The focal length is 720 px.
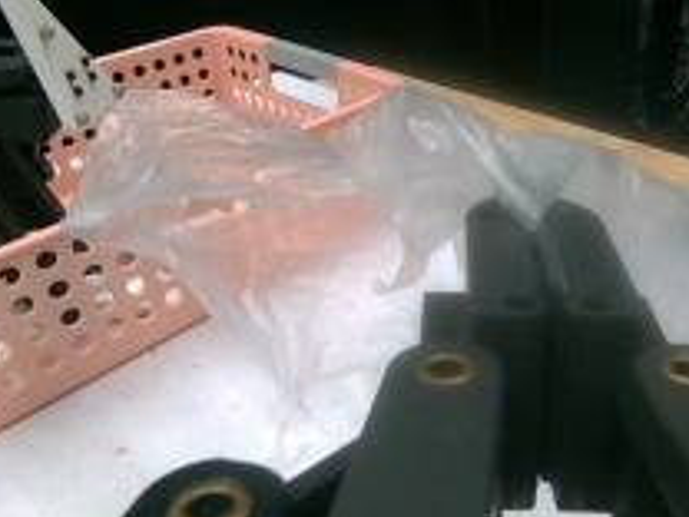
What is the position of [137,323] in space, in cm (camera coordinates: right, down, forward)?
(-9.4, 3.0, 35.8)

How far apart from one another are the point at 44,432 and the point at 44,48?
160 mm

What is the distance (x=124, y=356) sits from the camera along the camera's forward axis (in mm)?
360

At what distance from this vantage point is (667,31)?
1.684 m

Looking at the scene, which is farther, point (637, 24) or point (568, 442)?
point (637, 24)

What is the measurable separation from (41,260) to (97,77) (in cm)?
8.4

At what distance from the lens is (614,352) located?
0.249ft

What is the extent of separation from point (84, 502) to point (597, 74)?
57.82 inches

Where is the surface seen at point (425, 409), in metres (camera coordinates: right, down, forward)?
(0.008, 0.014, 0.066)

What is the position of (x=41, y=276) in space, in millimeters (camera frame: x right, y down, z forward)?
(-121, 7, 318)

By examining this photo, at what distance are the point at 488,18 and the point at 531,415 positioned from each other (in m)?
1.498

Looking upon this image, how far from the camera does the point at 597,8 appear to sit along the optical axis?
4.689 feet

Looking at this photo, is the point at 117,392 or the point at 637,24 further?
the point at 637,24

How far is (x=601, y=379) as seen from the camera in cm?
7.7

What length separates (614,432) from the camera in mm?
76

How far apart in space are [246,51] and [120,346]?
25.0 cm

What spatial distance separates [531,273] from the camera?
0.290 feet

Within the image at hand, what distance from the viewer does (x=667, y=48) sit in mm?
1694

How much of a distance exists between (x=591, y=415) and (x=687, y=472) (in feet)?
0.069

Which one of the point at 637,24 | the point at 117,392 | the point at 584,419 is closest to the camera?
the point at 584,419

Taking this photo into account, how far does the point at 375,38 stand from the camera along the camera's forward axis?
1.547 meters

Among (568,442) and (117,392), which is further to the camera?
(117,392)

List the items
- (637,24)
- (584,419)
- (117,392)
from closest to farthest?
(584,419) < (117,392) < (637,24)
